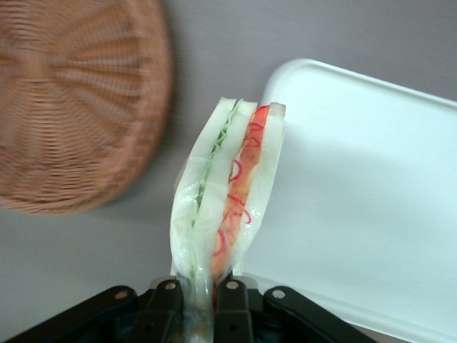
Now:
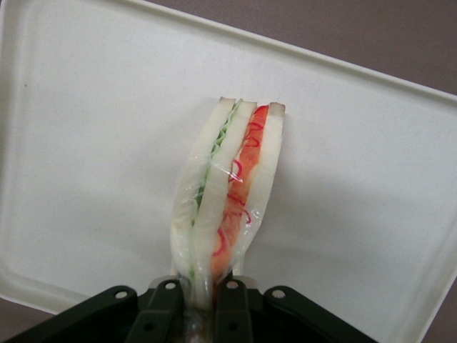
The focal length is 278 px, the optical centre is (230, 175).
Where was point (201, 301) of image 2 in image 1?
moved
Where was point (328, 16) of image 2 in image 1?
out of view
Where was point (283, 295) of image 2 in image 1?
on the gripper
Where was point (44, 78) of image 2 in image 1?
[288, 133]
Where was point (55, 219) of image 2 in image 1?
[277, 232]
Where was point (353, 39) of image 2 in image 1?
out of view
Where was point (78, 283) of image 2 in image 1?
[286, 277]
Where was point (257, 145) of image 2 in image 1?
moved
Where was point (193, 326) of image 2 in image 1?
moved
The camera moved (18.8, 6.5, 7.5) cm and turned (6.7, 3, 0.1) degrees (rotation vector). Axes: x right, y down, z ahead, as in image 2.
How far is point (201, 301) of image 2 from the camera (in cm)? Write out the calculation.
In image 1: it moved, so can't triangulate
Estimated depth ≈ 12.8 cm
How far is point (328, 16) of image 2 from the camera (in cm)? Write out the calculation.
In image 1: out of view, so can't triangulate
Estimated depth ≈ 19.1 cm
